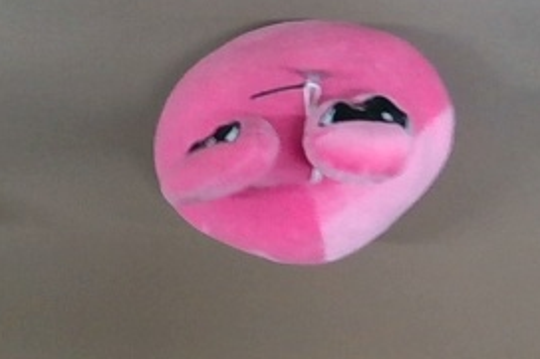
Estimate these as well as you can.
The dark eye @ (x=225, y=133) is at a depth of 39.7 cm.
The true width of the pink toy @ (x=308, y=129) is 16.9 cm.
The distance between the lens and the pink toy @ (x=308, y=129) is 38.5 cm.
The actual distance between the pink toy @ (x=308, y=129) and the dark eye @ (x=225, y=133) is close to 4.5 cm.
